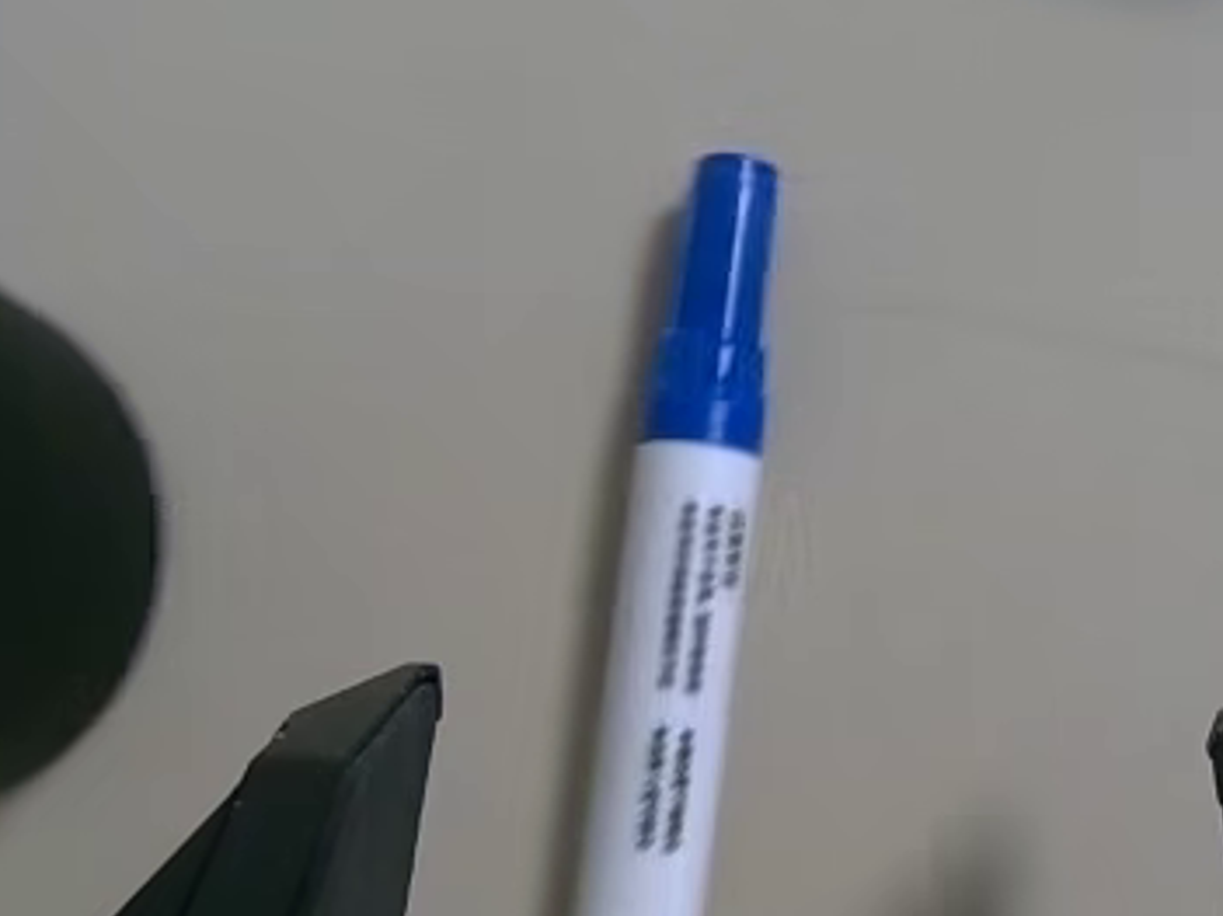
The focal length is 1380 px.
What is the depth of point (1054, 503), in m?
0.15
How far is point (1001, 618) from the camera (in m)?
0.15
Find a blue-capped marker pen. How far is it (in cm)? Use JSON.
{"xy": [663, 809], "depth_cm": 14.5}
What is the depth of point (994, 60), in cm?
15.7
